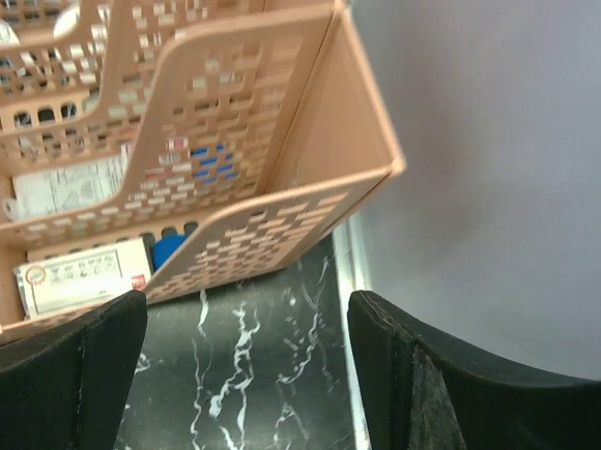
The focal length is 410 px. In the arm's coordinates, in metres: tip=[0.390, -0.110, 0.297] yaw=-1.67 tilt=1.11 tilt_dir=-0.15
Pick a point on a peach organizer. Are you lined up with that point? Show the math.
Peach organizer: pixel (247, 106)
Spot straight below the gripper: (227, 328)
Gap right in the picture ≈ 0.004 m
Gap up in the picture ≈ 0.126 m
Picture right, in the arm's axes = (cos(yaw), sin(yaw)) = (cos(-1.67), sin(-1.67)) = (-0.099, -0.995)
Picture up, in the arm's axes = (-sin(yaw), cos(yaw)) = (0.995, -0.099)
Move = gap right × picture right + gap up × picture up = 0.004 × (-0.099, -0.995) + 0.126 × (0.995, -0.099) = (0.125, -0.016) m
Goal = tip + move = (0.390, -0.110) + (0.125, -0.016) = (0.515, -0.126) m
Length of the move = √(0.125² + (-0.016)²) = 0.126 m
Lined up (within 0.02 m)? 0.126 ≥ 0.02, so no
